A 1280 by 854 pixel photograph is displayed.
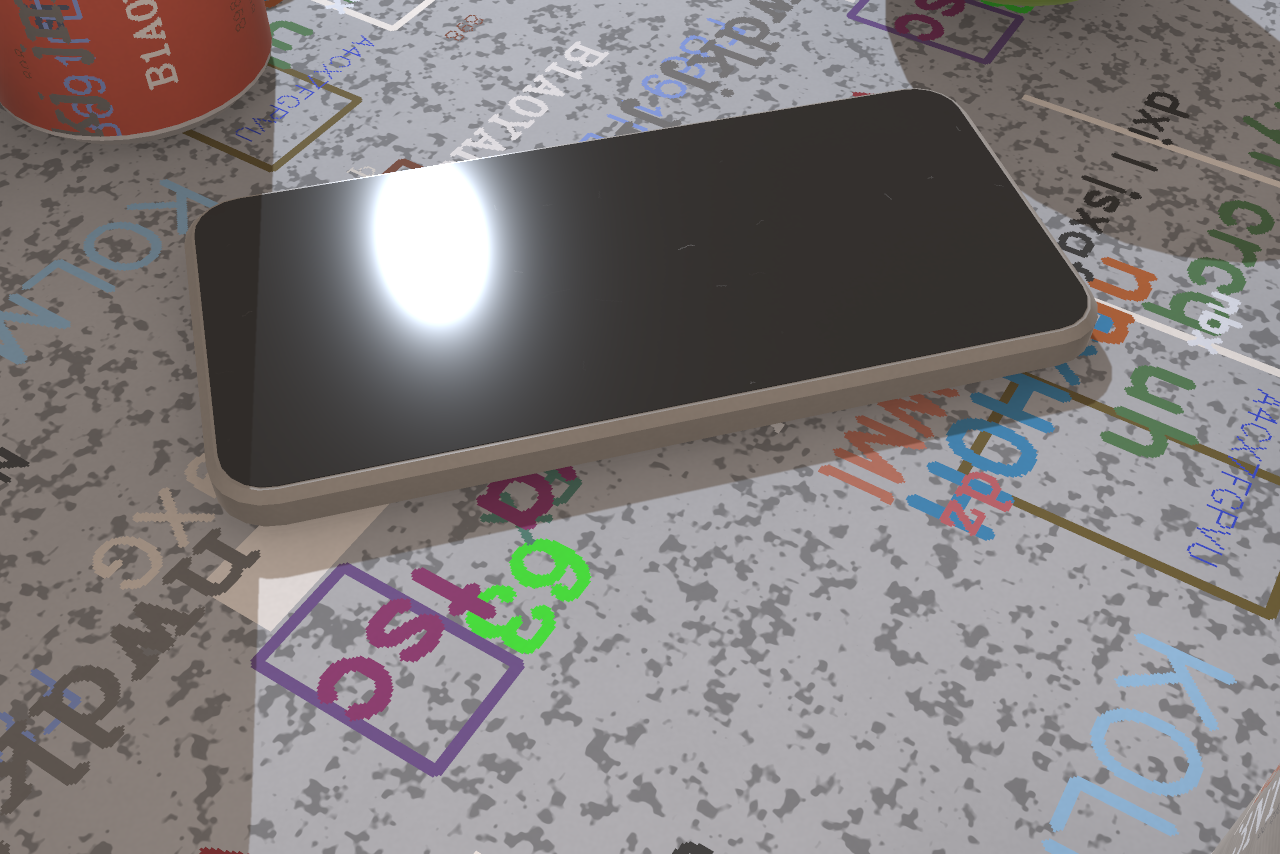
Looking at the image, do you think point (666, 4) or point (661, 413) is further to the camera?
point (666, 4)

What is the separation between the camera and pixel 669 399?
211 millimetres

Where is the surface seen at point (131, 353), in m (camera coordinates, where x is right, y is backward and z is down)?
(-0.082, -0.227, -0.012)

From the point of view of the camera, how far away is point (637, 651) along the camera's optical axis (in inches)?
7.54

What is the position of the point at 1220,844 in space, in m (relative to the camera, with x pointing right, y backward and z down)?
(0.051, -0.122, 0.036)

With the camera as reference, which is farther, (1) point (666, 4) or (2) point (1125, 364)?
(1) point (666, 4)

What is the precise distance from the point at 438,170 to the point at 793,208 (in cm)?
6.2

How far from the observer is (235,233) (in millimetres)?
234

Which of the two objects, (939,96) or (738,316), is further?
(939,96)

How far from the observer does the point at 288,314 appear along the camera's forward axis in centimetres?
22.1

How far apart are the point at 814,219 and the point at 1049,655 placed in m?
0.085

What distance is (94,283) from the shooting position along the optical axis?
237 millimetres

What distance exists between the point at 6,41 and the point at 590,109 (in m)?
0.104

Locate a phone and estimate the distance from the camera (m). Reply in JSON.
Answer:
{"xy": [611, 300], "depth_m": 0.224}

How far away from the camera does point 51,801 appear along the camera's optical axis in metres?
0.176

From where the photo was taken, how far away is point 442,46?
0.283m

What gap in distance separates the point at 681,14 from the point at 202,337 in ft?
0.421

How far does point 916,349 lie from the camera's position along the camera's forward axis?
0.218 metres
